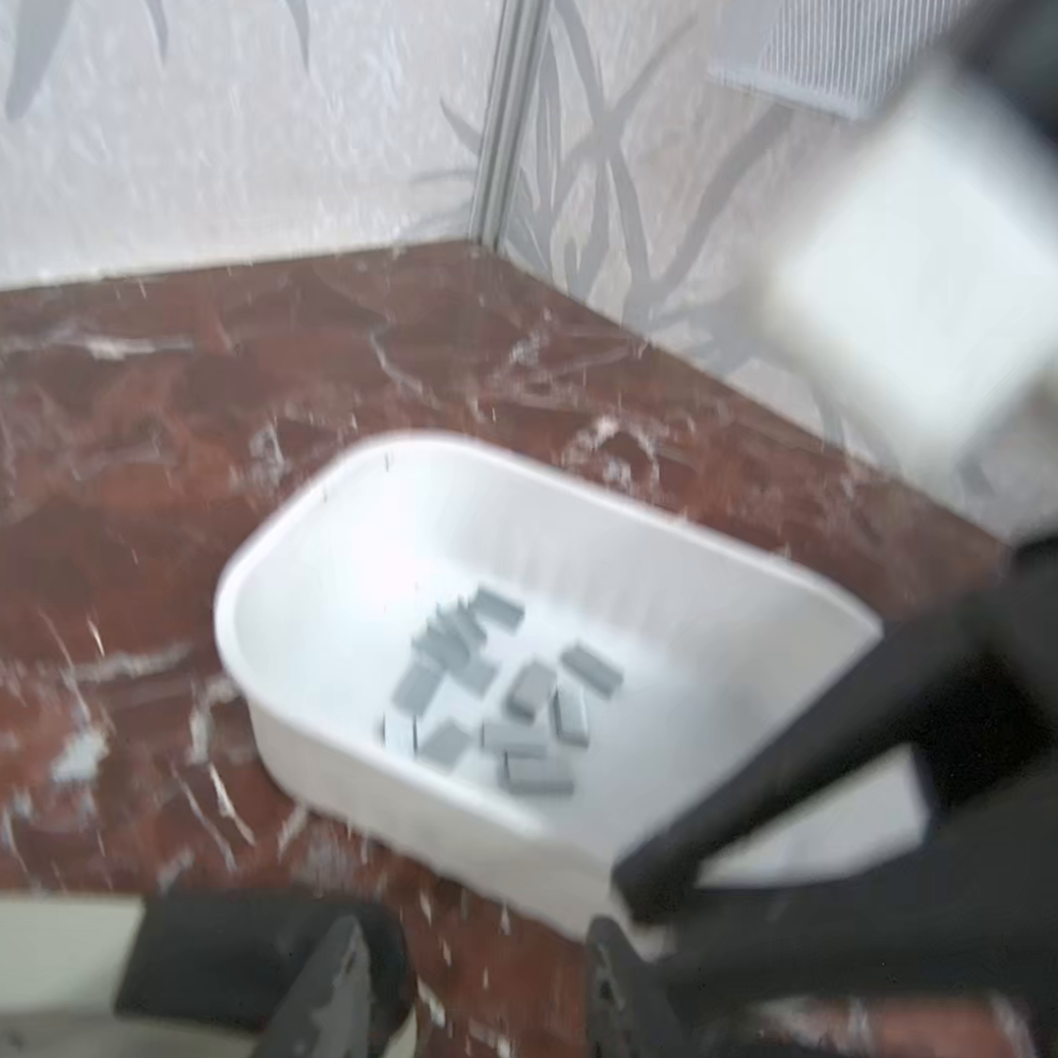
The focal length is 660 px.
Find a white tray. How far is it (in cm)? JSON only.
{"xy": [428, 518], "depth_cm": 33.0}
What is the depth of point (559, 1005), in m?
0.214
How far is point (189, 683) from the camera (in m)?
0.270
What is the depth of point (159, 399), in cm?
40.4
